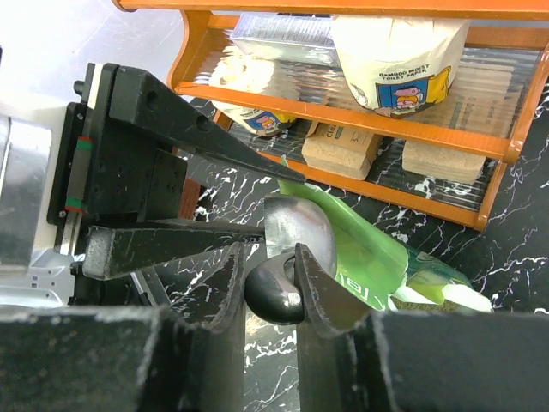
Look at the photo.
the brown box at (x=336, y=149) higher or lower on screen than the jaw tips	higher
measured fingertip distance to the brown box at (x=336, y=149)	37.1 cm
